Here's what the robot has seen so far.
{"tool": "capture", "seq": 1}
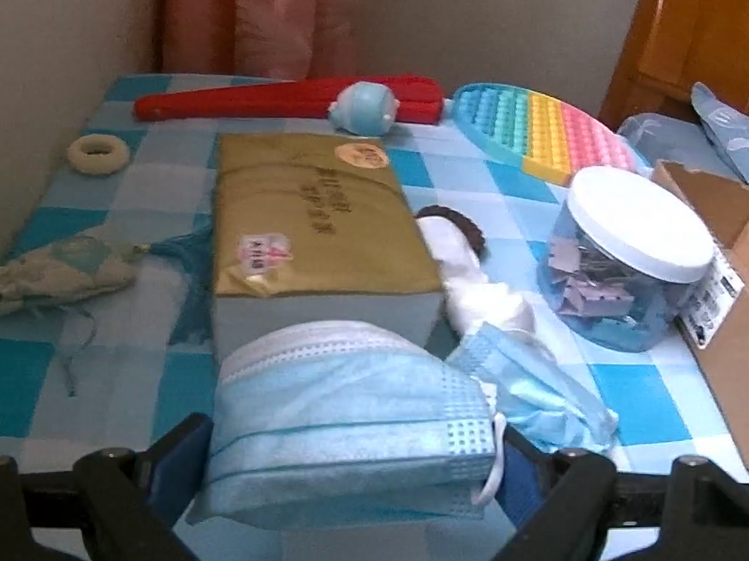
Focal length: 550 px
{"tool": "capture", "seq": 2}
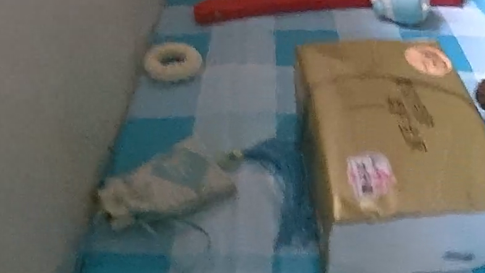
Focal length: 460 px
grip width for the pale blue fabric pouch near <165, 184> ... 3.9 cm.
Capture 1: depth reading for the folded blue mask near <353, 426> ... 12.1 cm.
